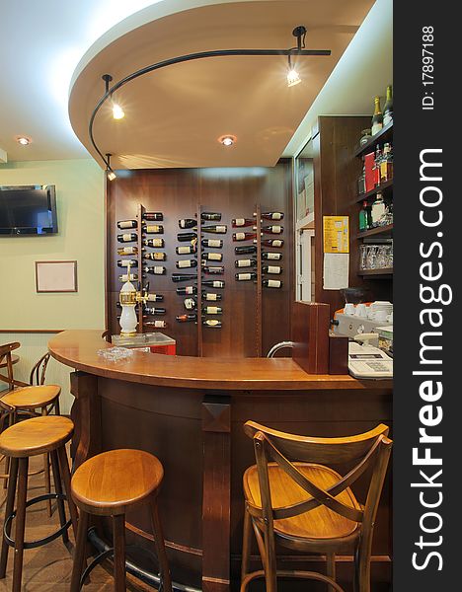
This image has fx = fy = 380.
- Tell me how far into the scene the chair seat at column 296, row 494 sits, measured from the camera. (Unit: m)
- roughly 1.33 meters
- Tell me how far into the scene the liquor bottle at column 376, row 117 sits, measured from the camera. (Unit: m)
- roughly 2.76 meters
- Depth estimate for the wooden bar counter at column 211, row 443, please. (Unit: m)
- roughly 1.54 meters
